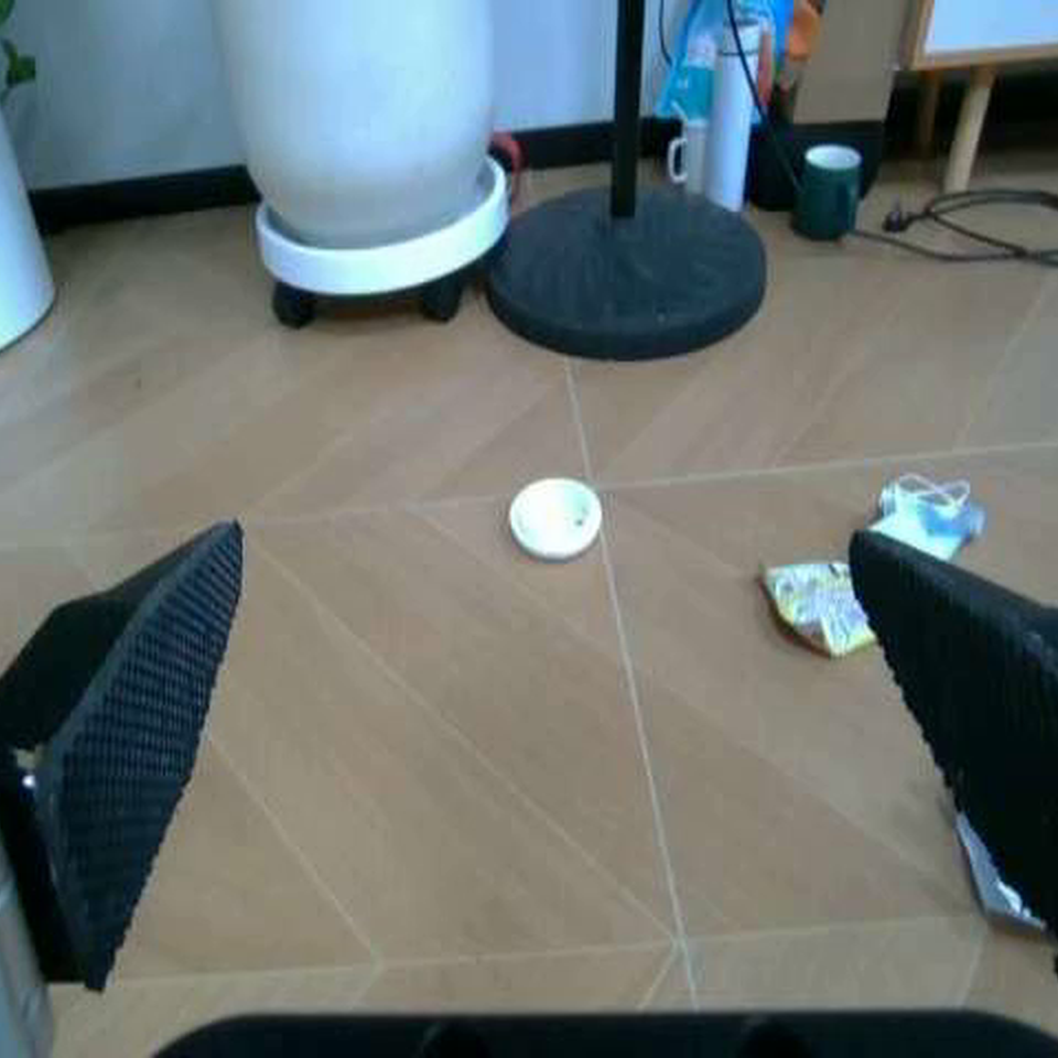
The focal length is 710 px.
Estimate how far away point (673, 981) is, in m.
0.460
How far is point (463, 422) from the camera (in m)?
0.888
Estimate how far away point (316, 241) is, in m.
1.004
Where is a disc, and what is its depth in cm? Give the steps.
Pixel: (554, 519)
Endpoints: (508, 519), (602, 519)
Size in pixels = 602 − 508 = 94 px
Real size ≈ 9.7 cm
Depth = focal length × real size ÷ size in pixels = 710 × 9.7 ÷ 94 = 73.3 cm
